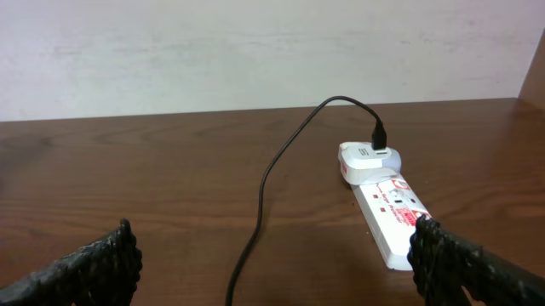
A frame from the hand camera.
How far away along the pointing direction is the white adapter block at column 392, row 207 from the gripper fingertips? No need to be exact.
Answer:
7 in ahead.
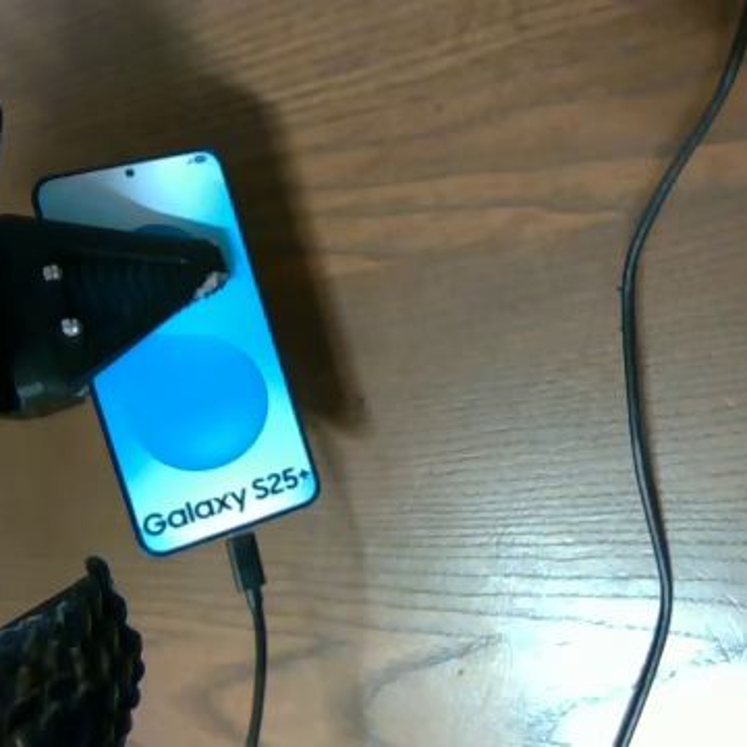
How far away along the pointing direction is the phone at column 194, row 403 from the gripper fingertips? No need to be exact.
Answer:
7 in ahead.
